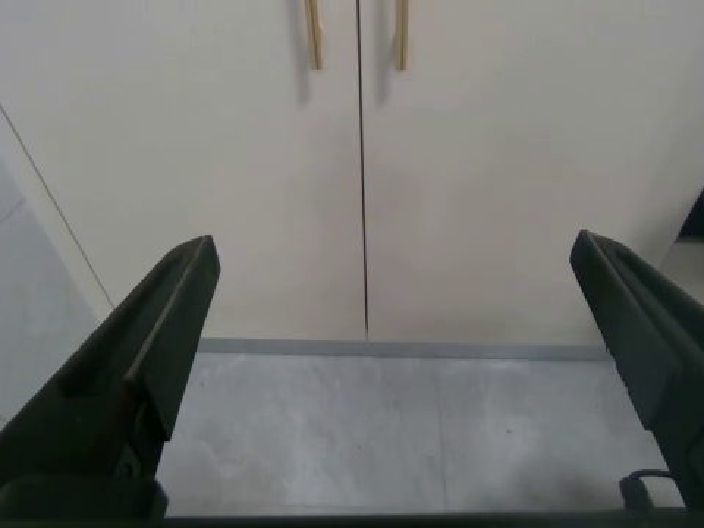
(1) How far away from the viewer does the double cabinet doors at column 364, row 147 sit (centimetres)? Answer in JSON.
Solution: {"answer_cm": 50.9}
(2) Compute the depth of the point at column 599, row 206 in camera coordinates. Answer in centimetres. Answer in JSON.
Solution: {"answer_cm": 54.5}
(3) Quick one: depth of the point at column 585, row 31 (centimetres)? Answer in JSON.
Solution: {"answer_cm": 41.7}
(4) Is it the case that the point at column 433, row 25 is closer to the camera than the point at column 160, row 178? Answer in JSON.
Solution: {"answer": true}
